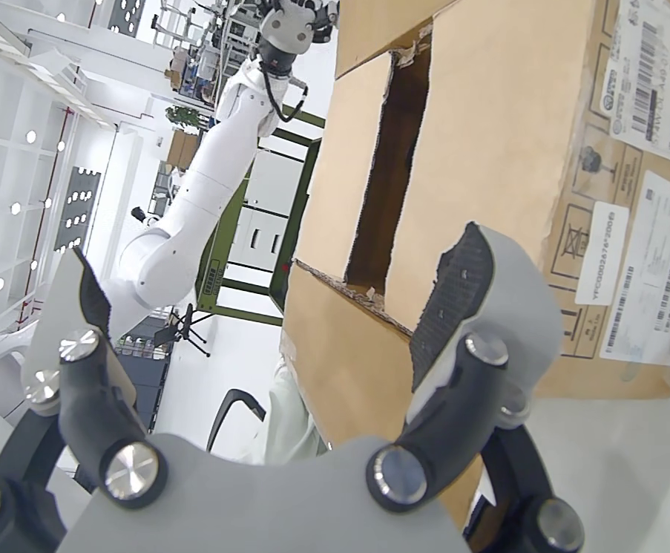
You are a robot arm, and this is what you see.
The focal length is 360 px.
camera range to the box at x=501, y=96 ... 19.8 cm
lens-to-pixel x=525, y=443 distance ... 8.7 cm
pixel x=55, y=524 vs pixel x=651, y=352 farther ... pixel x=651, y=352
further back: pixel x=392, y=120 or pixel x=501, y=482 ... pixel x=392, y=120
